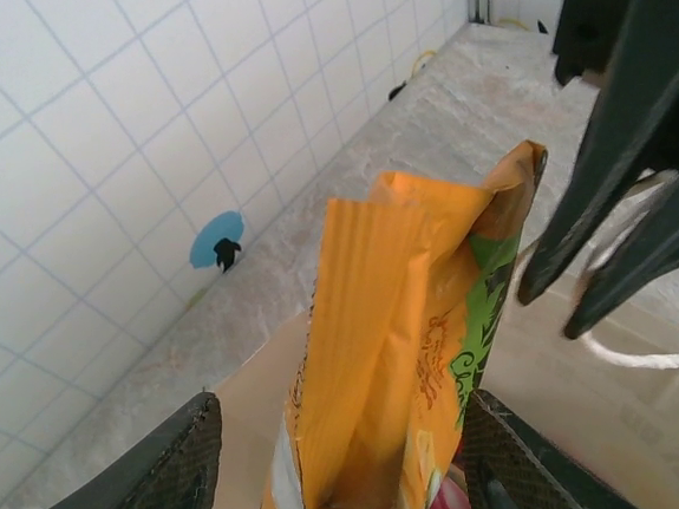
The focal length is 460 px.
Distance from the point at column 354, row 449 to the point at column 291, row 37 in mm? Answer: 566 millimetres
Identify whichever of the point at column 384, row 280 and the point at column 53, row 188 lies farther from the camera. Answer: the point at column 53, row 188
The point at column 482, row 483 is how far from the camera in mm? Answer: 84 millimetres
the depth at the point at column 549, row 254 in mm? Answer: 101 millimetres
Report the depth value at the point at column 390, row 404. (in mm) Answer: 74 millimetres
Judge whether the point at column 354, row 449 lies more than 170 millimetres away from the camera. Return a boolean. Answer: false
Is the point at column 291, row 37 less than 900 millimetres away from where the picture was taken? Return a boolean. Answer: true
